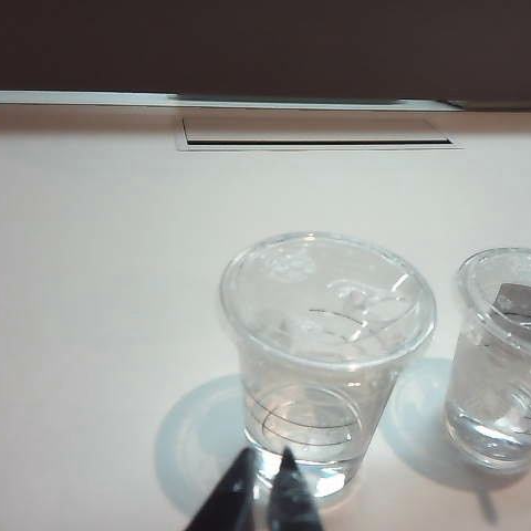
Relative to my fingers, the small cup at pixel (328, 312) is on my right.
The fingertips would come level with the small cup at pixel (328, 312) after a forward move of 115 mm.
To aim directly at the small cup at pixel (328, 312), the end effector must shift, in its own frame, down.
